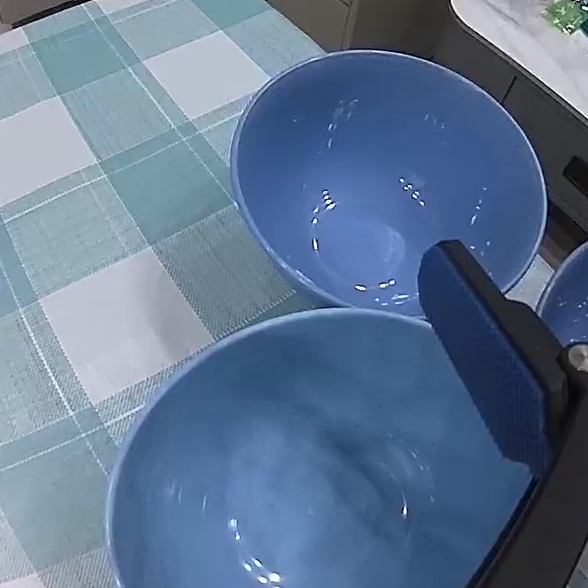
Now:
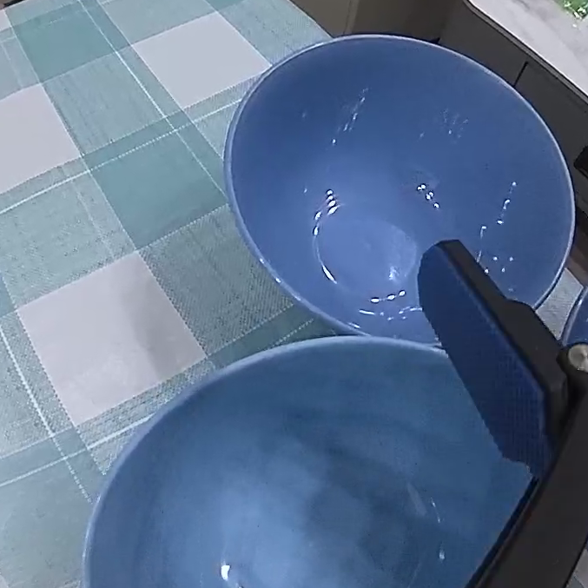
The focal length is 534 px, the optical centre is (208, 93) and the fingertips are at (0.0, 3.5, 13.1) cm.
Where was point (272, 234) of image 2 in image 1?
[277, 228]
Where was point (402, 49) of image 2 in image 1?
[393, 63]
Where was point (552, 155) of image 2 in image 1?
[530, 161]
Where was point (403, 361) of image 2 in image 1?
[389, 332]
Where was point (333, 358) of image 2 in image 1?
[325, 327]
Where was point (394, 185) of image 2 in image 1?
[389, 188]
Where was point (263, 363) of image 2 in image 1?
[263, 330]
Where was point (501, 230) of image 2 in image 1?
[479, 225]
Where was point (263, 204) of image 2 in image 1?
[268, 203]
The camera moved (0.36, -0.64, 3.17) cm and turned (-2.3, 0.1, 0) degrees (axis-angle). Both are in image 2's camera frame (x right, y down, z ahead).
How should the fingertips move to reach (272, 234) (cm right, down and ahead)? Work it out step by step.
Same point in image 1: (277, 228)
Lens distortion: small
With the camera's turn undone = (277, 228) rotated by (2.3, -0.1, 0) degrees = (275, 205)
Shift in y = 205 - 234 = -29 px
Pixels from centre = 205 - 93 = 112 px
Depth = (focal length * move down - pixels from centre * move ahead) / shift = (534 * (-0.64) - 112 * 3.17) / (-29) = (-341.76 - 355.04) / (-29) = -696.8 / (-29) = 24.0 cm
Right of the camera: about 3.0 cm
Down from the camera: about 6.5 cm
From the fingertips = (right, down, depth) - fingertips = (3.0, 6.5, 24.0) - (0.0, 3.5, 13.1) = (3.0, 3.0, 10.9) cm
Between the fingers? no
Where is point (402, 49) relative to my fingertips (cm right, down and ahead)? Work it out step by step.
Same point in image 1: (393, 63)
Lens distortion: too large to triangulate
Depth: about 27.4 cm
Right of the camera: about 10.4 cm
Down from the camera: about -2.4 cm
From the fingertips = (right, down, depth) - fingertips = (10.4, -2.4, 27.4) - (0.0, 3.5, 13.1) = (10.4, -5.9, 14.3) cm
Between the fingers? no
